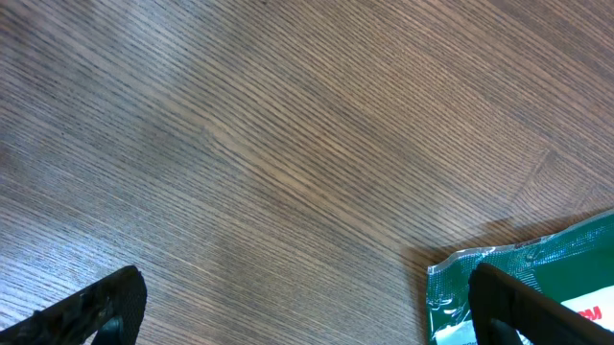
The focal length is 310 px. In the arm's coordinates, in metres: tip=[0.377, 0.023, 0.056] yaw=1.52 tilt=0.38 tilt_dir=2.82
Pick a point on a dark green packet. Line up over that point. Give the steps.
Dark green packet: pixel (561, 263)
Where the gripper would land: (292, 224)
Offset right in the image ≈ 0.151 m
Offset up in the image ≈ -0.021 m
Image right, in the arm's axes = (cos(yaw), sin(yaw)) = (cos(1.52), sin(1.52)) = (0.051, 0.999)
Image up, in the arm's axes = (-sin(yaw), cos(yaw)) = (-0.999, 0.051)
Move = offset right · image right + offset up · image up = 0.151 · (0.051, 0.999) + (-0.021) · (-0.999, 0.051) = (0.029, 0.150) m
New position = tip + move = (0.377, 0.023) + (0.029, 0.150) = (0.406, 0.173) m
Length of the move = √(0.029² + 0.150²) = 0.153 m
Lined up already (within 0.02 m)? 0.153 ≥ 0.02, so no
